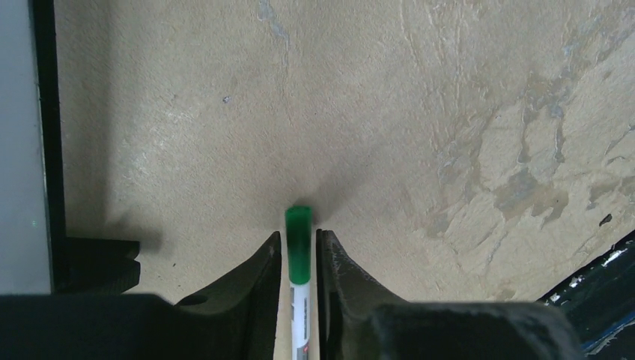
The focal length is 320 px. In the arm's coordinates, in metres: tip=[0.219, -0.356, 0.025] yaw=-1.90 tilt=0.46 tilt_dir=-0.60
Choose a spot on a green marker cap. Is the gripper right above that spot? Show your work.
Green marker cap: at (298, 215)
Spot straight below the gripper: (305, 236)
Offset right in the image ≈ -0.003 m
Offset up in the image ≈ 0.009 m
Image right, in the arm's axes = (cos(yaw), sin(yaw)) = (cos(-1.90), sin(-1.90)) = (-0.323, -0.946)
Image up, in the arm's axes = (-sin(yaw), cos(yaw)) = (0.946, -0.323)
Move = offset right * image right + offset up * image up = -0.003 * (-0.323, -0.946) + 0.009 * (0.946, -0.323) = (0.009, 0.000) m
New position = tip + move = (0.219, -0.356) + (0.009, 0.000) = (0.228, -0.356) m
Distance to move = sqrt(0.009^2 + 0.000^2) = 0.009 m
Lined up (within 0.02 m)? 0.009 < 0.02, so yes
